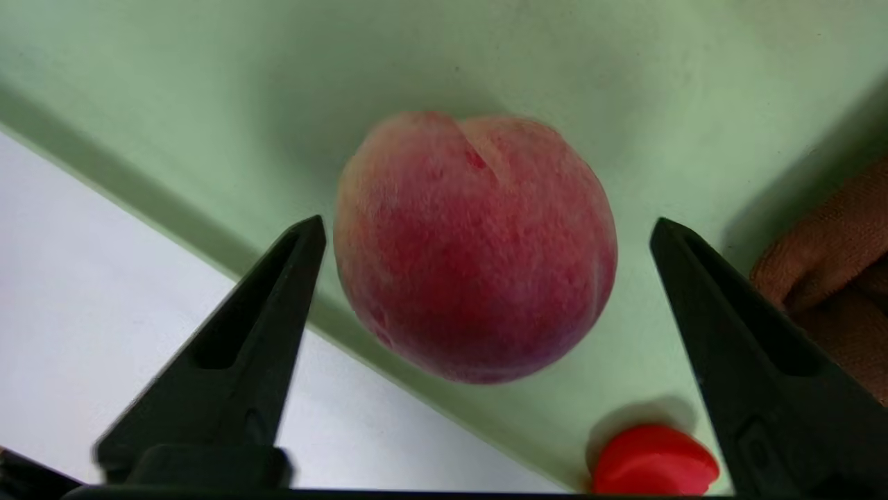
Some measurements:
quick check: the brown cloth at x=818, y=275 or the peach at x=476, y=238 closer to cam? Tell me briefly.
The nearer one is the peach.
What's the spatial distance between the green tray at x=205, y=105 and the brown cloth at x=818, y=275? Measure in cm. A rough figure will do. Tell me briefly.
roughly 20cm
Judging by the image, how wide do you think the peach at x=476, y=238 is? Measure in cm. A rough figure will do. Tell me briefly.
Just about 6cm.
